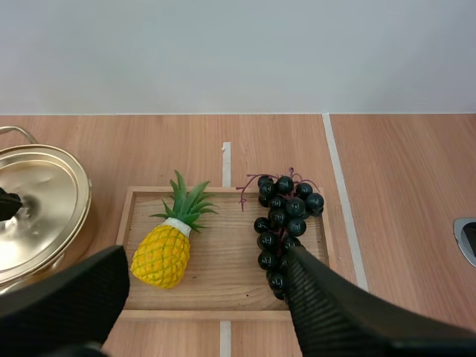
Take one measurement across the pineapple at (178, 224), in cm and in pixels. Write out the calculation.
True span ≈ 12.3 cm
Opposite edges: (148, 284), (199, 184)
Span in pixels = √((199 − 148)² + (284 − 184)²) = 112 px
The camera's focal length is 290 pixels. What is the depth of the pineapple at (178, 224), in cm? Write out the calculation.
Depth = focal length × true span ÷ span in pixels = 290 × 12.3 ÷ 112 = 31.8 cm
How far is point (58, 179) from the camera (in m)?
0.336
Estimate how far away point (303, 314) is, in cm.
9.4
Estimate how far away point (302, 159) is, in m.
0.436
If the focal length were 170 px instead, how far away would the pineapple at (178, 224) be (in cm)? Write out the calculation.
Depth = focal length × true span ÷ span in pixels = 170 × 12.3 ÷ 112 = 18.7 cm
